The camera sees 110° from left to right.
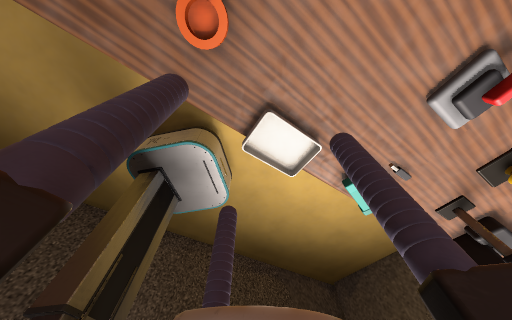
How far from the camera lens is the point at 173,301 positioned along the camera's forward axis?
4.469 ft

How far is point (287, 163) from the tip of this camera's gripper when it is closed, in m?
0.25

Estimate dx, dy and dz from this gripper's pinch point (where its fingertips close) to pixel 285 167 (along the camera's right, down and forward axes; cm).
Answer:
(6.7, 2.1, 24.4)

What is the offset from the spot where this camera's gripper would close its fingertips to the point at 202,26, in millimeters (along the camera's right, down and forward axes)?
(-70, -180, 109)

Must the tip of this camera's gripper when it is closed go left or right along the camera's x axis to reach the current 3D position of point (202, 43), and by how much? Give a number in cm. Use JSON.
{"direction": "left", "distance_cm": 6.9}

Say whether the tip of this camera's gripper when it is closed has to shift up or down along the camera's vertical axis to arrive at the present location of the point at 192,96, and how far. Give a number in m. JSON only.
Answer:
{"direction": "up", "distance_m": 0.102}

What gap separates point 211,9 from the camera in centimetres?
24.0

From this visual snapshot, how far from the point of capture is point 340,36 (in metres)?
0.26

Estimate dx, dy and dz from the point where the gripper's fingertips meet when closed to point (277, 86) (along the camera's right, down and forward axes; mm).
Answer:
(40, -116, 155)

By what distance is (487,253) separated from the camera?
0.49 metres

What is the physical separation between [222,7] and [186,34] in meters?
0.06

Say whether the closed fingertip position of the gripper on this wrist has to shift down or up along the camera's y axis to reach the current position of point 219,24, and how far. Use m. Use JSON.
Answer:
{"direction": "up", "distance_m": 0.173}

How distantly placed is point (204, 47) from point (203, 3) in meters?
0.05

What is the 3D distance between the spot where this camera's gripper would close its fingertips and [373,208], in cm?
8.7

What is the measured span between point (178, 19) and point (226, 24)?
6.2cm

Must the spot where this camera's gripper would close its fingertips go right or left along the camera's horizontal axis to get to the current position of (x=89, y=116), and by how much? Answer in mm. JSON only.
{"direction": "left", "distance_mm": 40}

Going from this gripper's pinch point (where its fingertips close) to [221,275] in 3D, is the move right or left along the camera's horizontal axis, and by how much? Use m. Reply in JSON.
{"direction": "left", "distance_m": 0.018}

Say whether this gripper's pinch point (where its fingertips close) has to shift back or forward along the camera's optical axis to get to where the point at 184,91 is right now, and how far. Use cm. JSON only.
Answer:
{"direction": "back", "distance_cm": 4.2}

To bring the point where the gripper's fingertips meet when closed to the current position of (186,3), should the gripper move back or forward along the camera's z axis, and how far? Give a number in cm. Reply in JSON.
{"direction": "forward", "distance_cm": 8.4}

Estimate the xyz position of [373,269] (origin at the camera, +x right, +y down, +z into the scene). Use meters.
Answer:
(1.364, 1.271, 2.091)
